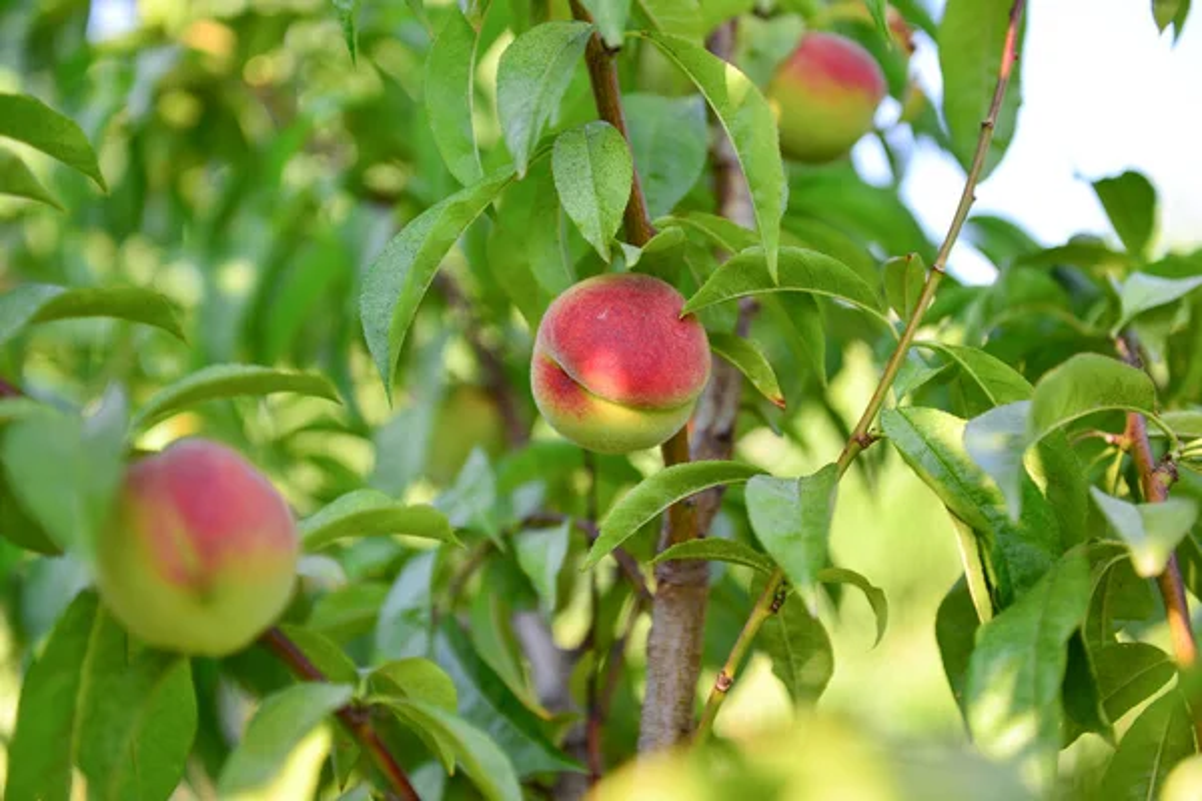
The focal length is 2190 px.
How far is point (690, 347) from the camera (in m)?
0.792
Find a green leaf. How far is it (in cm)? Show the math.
Pixel: (740, 131)
Edges: (684, 39), (774, 281)
Apparent size = sqrt((774 - 684)**2 + (281 - 39)**2) = 258 px
Real size ~ 8.9 cm
Distance from the camera = focal length * real size / apparent size = 2190 * 8.9 / 258 = 75.5 cm
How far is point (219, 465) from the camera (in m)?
0.663
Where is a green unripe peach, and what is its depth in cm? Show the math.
Pixel: (197, 551)
Edges: (193, 653), (201, 439)
Apparent size = sqrt((201 - 193)**2 + (653 - 439)**2) = 214 px
Real size ~ 6.4 cm
Distance from the camera = focal length * real size / apparent size = 2190 * 6.4 / 214 = 65.5 cm
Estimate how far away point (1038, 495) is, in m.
0.749
